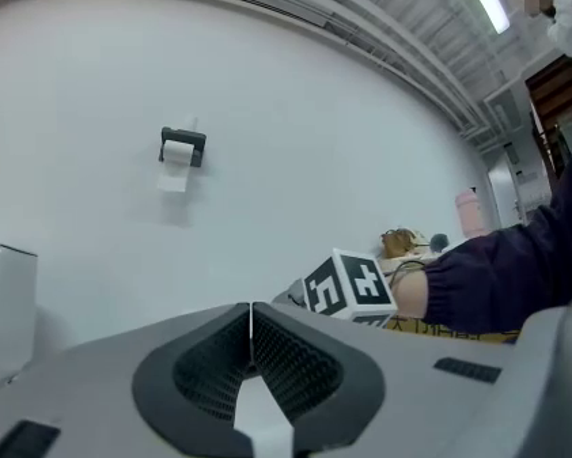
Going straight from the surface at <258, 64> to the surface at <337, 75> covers 0.7 m.
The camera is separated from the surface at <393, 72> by 2.0 m.
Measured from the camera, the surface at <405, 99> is 2.0 m away.
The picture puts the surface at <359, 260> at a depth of 0.2 m.
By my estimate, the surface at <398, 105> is 1.8 m from the camera.
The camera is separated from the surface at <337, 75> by 1.4 m.
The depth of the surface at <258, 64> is 1.0 m.
